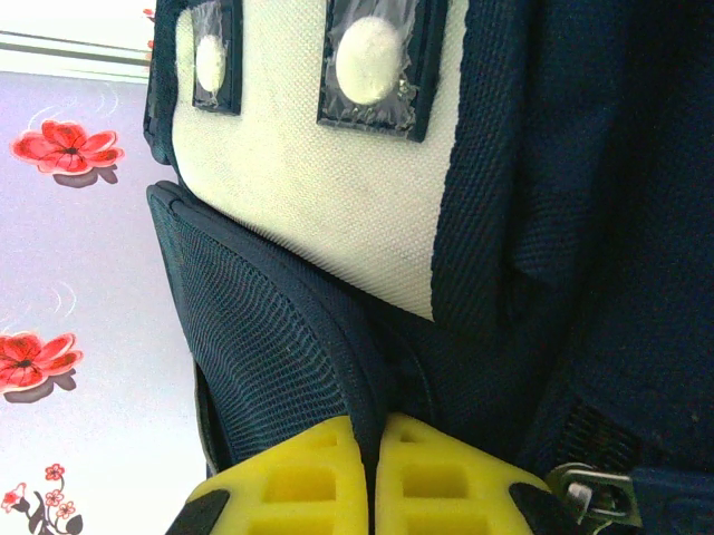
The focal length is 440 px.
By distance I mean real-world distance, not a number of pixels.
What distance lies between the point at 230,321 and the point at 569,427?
0.279ft

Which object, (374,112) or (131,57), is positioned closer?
(374,112)

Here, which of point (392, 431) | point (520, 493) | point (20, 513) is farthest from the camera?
point (20, 513)

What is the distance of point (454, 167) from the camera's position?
7.0 centimetres

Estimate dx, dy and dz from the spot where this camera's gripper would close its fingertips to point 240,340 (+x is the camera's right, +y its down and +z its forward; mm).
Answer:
(-34, -17, 24)

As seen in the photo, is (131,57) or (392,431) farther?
(131,57)

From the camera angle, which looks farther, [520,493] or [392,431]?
[392,431]

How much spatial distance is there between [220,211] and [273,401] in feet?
0.181

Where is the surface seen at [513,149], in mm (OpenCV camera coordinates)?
(22, -17, 63)

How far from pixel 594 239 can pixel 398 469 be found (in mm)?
47

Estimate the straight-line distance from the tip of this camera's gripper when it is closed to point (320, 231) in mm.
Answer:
46

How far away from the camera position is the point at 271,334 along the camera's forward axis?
0.339 ft

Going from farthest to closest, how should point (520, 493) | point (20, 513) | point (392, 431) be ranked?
point (20, 513) → point (392, 431) → point (520, 493)

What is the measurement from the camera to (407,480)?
0.069m

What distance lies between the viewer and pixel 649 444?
6.5cm

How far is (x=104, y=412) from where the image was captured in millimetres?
567

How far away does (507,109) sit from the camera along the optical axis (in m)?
0.062

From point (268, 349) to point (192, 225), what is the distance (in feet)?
0.151

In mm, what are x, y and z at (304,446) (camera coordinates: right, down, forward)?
(-10, 32, 77)

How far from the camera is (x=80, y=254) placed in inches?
22.19

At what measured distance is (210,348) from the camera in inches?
5.24

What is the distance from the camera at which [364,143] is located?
0.082 m

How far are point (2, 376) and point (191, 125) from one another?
0.572 meters

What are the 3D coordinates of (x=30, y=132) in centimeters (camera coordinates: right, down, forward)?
(-41.6, -17.2, 54.2)

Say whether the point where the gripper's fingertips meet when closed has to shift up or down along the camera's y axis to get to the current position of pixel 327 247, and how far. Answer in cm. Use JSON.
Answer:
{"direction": "up", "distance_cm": 4.1}

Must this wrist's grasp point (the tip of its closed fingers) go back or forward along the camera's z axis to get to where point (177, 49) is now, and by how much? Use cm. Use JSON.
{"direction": "forward", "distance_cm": 3.2}

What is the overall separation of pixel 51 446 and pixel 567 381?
659 millimetres
